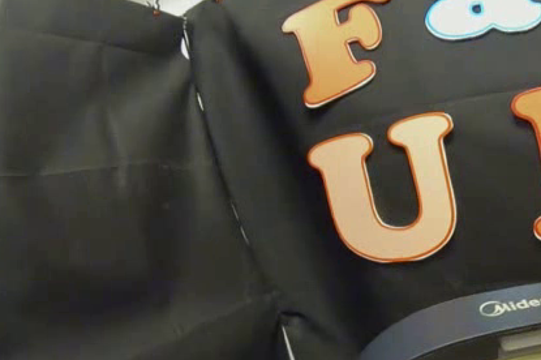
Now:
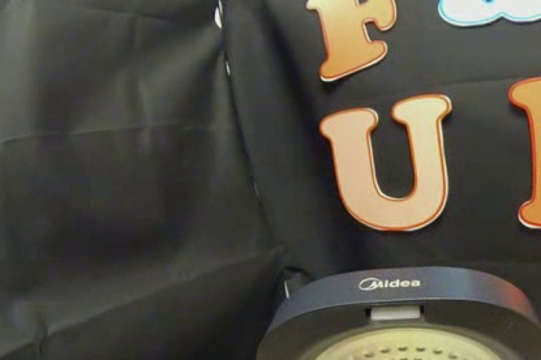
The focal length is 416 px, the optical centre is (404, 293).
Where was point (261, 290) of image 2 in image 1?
[260, 340]
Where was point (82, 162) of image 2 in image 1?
[57, 205]
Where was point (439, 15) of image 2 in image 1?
[428, 29]
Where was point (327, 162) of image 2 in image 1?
[319, 195]
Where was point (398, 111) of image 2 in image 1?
[394, 133]
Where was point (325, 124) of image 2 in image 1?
[314, 154]
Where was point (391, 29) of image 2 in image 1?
[378, 48]
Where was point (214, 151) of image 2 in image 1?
[194, 191]
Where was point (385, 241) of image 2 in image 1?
[390, 275]
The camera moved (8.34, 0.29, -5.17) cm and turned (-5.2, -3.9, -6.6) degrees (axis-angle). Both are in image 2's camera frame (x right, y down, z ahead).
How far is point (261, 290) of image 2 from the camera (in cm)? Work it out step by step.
In image 1: (260, 340)
Lens distortion: too large to triangulate
Depth by eye: about 105.7 cm
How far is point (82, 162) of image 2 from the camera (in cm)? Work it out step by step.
In image 1: (57, 205)
Lens distortion: too large to triangulate
Depth by eye: about 57.5 cm
